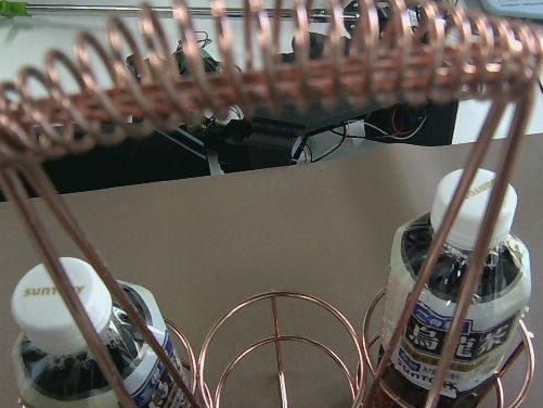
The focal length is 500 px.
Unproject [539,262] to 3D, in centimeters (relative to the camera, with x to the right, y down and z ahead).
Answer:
(22.6, 4.9, 42.3)

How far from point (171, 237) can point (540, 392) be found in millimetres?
316

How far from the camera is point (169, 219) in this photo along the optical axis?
472mm

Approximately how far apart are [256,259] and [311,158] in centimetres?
23.1

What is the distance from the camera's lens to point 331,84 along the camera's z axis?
0.255ft

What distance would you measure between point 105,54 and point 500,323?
0.636 ft

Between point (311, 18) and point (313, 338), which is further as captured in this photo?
point (311, 18)

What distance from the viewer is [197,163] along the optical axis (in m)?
0.529

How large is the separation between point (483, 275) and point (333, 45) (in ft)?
0.514

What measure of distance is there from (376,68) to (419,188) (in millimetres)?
423

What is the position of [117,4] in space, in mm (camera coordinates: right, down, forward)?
(-293, -379, 960)

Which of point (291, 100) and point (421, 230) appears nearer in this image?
point (291, 100)

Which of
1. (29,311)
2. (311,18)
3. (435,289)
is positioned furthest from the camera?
(311,18)

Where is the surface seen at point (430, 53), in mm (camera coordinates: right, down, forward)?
(24, -23, 77)

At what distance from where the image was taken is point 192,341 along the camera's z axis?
39.2cm

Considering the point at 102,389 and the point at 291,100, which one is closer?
the point at 291,100

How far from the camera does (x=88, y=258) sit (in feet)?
0.386

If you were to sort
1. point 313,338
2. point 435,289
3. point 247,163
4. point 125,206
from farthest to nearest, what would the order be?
1. point 247,163
2. point 125,206
3. point 313,338
4. point 435,289

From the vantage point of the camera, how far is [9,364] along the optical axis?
0.388 metres

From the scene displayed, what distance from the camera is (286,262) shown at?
1.426ft

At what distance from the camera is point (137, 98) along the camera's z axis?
7.7 centimetres

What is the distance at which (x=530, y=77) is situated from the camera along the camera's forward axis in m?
0.080
